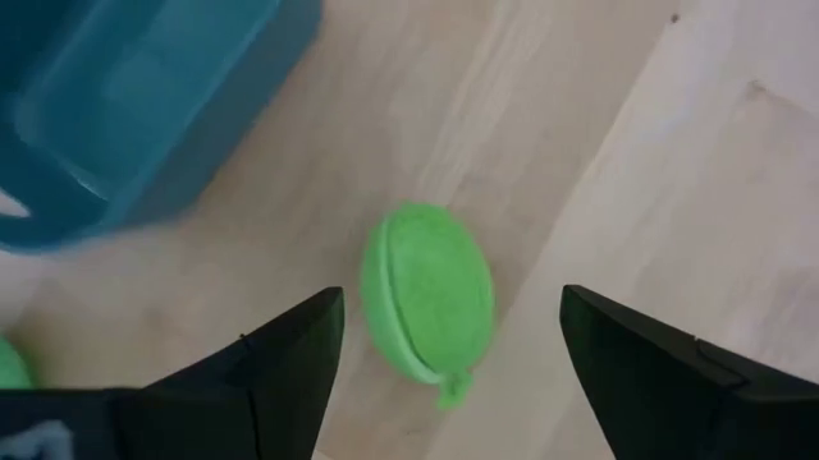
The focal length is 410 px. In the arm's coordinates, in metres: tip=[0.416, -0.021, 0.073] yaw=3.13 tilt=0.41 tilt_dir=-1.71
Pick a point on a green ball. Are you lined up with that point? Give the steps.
Green ball: at (428, 294)
Going straight down, the gripper lands at: (437, 290)
Offset right in the image ≈ -0.003 m
Offset up in the image ≈ -0.002 m
Image right, in the arm's axes = (cos(yaw), sin(yaw)) = (cos(3.13), sin(3.13)) = (-1.000, 0.012)
Image up, in the arm's axes = (-sin(yaw), cos(yaw)) = (-0.012, -1.000)
Move = offset right × image right + offset up × image up = -0.003 × (-1.000, 0.012) + (-0.002) × (-0.012, -1.000) = (0.003, 0.002) m
Target = tip + move = (0.416, -0.021) + (0.003, 0.002) = (0.419, -0.019) m
Distance to move = √(0.003² + 0.002²) = 0.004 m
Lined up (within 0.02 m)? 0.004 < 0.02, so yes
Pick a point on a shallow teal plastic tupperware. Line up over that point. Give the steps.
Shallow teal plastic tupperware: at (141, 81)
Going straight down, the gripper lands at: (437, 290)
Offset right in the image ≈ -0.119 m
Offset up in the image ≈ 0.083 m
Image right, in the arm's axes = (cos(yaw), sin(yaw)) = (cos(3.13), sin(3.13)) = (-1.000, 0.012)
Image up, in the arm's axes = (-sin(yaw), cos(yaw)) = (-0.012, -1.000)
Move = offset right × image right + offset up × image up = -0.119 × (-1.000, 0.012) + 0.083 × (-0.012, -1.000) = (0.118, -0.084) m
Target = tip + move = (0.416, -0.021) + (0.118, -0.084) = (0.534, -0.105) m
Distance to move = √(0.118² + (-0.084)²) = 0.145 m
Lined up before the move (within 0.02 m)? 0.145 ≥ 0.02, so no
